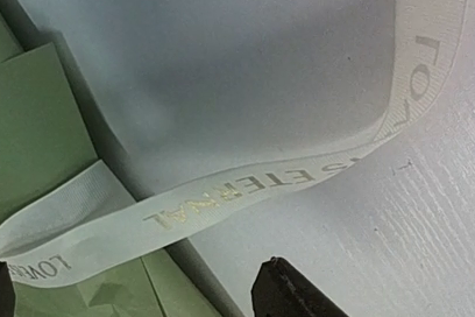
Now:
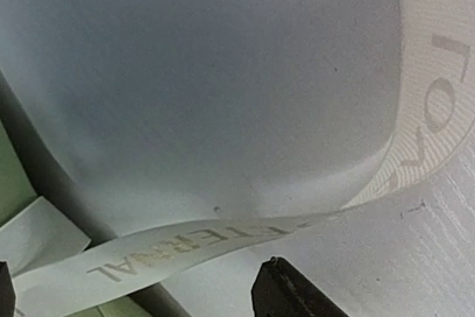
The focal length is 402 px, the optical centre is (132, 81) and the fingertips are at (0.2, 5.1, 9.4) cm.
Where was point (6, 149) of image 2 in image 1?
[74, 120]
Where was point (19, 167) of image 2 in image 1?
[85, 135]
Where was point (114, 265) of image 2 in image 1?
[169, 211]
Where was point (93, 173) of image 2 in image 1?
[149, 142]
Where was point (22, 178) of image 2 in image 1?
[87, 145]
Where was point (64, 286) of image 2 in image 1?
[117, 236]
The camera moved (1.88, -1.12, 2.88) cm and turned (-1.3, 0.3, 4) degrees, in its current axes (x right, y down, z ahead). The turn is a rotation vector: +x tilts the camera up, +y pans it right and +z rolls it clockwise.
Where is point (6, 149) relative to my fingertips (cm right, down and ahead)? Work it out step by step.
In image 1: (74, 120)
Lens distortion: too large to triangulate
Depth: about 14.1 cm
Right of the camera: about -4.6 cm
Down from the camera: about 2.5 cm
From the fingertips = (right, down, depth) - fingertips = (-4.6, 2.5, 14.1) - (0.2, 5.1, 9.4) = (-4.8, -2.6, 4.7) cm
Between the fingers? no
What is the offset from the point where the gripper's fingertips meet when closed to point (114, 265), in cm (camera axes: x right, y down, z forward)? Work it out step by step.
In image 1: (169, 211)
Lens distortion: too large to triangulate
Depth: about 10.5 cm
Right of the camera: about -0.5 cm
Down from the camera: about 5.2 cm
From the fingertips = (right, down, depth) - fingertips = (-0.5, 5.2, 10.5) - (0.2, 5.1, 9.4) = (-0.7, 0.1, 1.1) cm
Between the fingers? maybe
